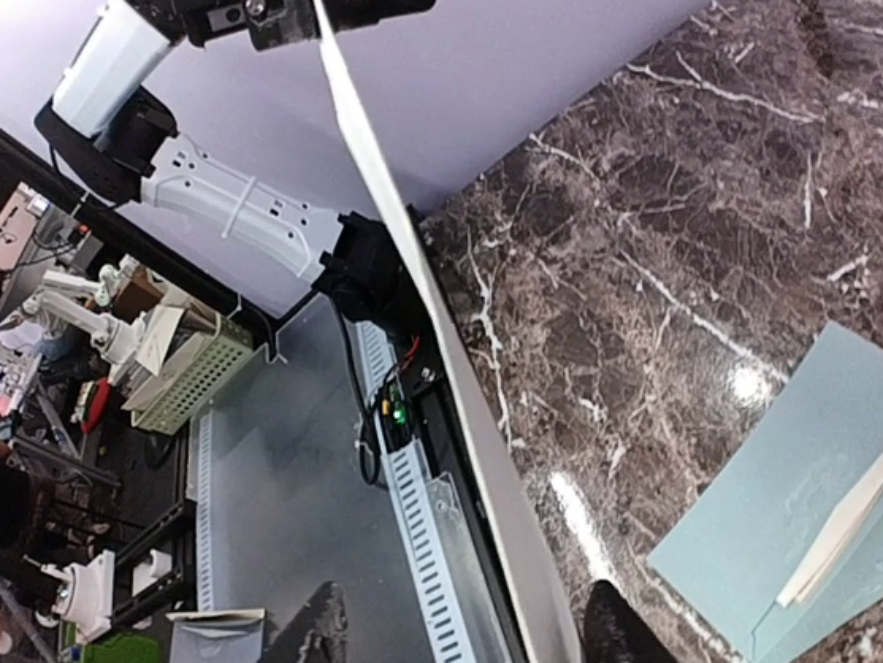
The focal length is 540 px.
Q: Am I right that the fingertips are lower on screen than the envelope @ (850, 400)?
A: yes
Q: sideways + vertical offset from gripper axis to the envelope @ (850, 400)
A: right 26.1 centimeters, then down 8.5 centimeters
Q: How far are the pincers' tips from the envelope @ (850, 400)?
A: 33.4 centimeters
